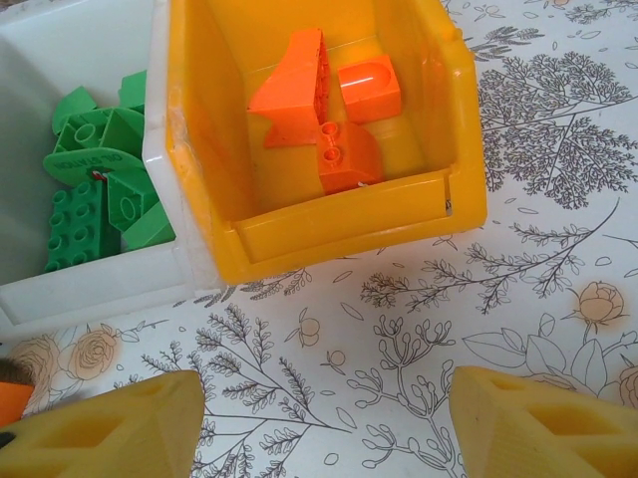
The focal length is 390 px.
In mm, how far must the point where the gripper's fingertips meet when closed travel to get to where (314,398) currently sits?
89

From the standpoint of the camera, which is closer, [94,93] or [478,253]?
[478,253]

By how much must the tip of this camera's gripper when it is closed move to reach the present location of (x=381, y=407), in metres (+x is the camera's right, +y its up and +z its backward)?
(0.024, -0.038, -0.074)

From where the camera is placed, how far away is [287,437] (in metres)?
0.170

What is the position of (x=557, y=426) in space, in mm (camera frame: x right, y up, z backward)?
(44, -35, -72)

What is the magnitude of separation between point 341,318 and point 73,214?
166 millimetres

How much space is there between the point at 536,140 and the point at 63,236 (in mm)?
265

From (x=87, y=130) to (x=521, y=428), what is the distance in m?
0.254

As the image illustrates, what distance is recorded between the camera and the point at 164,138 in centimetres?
15.5

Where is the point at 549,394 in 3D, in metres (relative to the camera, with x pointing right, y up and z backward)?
(0.044, -0.030, -0.074)

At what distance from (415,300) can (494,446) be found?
11.4 cm

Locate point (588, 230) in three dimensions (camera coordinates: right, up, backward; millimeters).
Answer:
(126, 4, -182)

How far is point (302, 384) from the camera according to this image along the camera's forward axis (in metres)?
0.178

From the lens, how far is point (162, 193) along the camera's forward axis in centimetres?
15.8

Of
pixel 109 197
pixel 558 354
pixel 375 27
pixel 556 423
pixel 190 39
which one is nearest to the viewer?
pixel 556 423

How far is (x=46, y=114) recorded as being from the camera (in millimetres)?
247

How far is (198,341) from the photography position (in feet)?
0.652

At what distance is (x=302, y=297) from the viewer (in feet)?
0.647

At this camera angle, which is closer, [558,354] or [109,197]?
[558,354]

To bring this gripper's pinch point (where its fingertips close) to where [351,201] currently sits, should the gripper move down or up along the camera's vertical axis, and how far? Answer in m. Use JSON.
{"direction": "up", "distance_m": 0.051}

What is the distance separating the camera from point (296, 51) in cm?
22.6

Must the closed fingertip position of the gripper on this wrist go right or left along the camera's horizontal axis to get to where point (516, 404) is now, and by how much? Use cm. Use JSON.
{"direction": "right", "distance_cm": 3.4}

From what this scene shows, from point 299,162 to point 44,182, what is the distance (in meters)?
0.153

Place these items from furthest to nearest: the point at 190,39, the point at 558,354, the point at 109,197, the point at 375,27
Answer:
the point at 375,27 → the point at 109,197 → the point at 190,39 → the point at 558,354

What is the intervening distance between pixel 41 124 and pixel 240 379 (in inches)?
7.94

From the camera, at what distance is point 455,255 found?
19.0cm

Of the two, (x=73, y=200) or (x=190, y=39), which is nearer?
(x=190, y=39)
